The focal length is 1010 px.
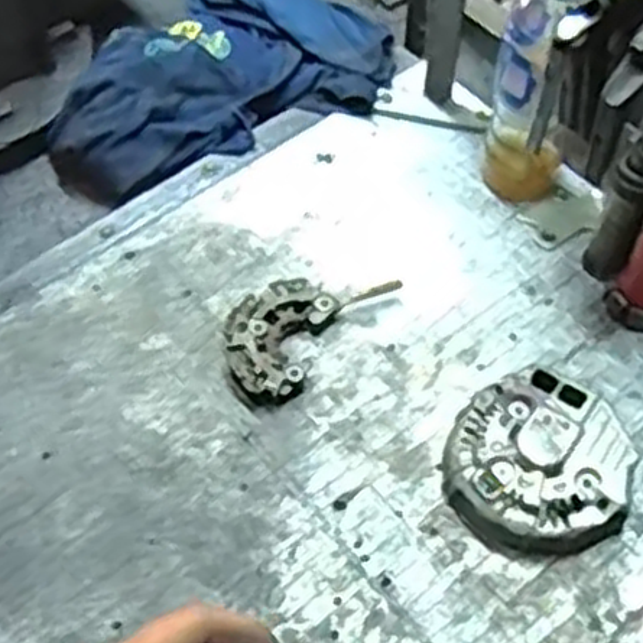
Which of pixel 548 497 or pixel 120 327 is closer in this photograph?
pixel 548 497

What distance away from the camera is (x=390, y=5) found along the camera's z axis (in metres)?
0.975

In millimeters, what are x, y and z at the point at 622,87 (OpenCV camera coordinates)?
(157, -123, 541)

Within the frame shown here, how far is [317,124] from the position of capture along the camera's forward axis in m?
0.857

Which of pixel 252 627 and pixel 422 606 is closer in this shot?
pixel 252 627

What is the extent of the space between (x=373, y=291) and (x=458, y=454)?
0.486ft

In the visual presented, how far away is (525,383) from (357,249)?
0.585 feet

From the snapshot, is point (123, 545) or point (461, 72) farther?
point (461, 72)

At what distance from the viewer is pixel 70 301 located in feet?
2.473

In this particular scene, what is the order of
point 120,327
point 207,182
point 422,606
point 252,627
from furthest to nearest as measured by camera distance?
point 207,182
point 120,327
point 422,606
point 252,627

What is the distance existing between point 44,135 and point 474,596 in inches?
20.29

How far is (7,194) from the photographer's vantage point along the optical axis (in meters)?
0.849

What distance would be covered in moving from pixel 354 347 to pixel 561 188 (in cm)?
21.7

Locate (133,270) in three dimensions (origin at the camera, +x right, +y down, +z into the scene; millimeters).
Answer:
(-144, -39, 773)

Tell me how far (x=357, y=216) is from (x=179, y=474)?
25.4 centimetres

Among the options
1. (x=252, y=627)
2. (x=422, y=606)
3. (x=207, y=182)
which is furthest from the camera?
(x=207, y=182)

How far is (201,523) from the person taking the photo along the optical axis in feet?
2.147

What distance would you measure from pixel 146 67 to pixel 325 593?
18.21 inches

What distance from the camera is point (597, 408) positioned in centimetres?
66.4

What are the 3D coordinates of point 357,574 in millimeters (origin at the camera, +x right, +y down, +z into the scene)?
(22, 158, 638)

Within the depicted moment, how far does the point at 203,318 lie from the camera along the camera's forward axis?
748 millimetres

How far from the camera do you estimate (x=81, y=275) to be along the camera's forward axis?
0.771m

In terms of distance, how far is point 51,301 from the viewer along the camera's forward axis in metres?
0.753
